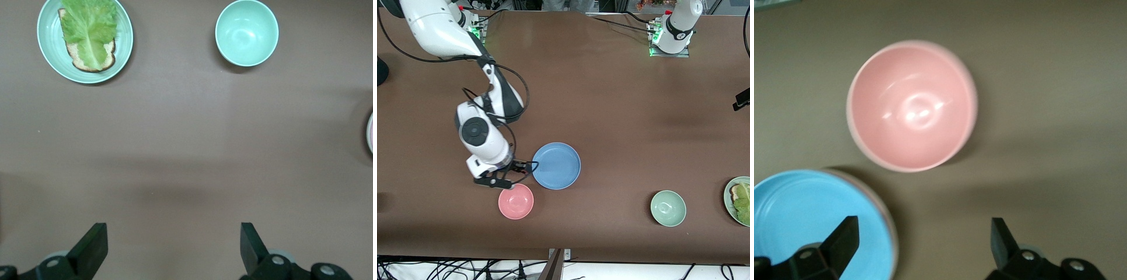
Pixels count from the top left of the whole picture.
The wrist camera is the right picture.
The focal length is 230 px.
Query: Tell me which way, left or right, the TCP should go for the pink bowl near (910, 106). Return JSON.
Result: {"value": "left"}
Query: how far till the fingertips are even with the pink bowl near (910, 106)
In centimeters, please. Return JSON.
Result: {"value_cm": 13.0}
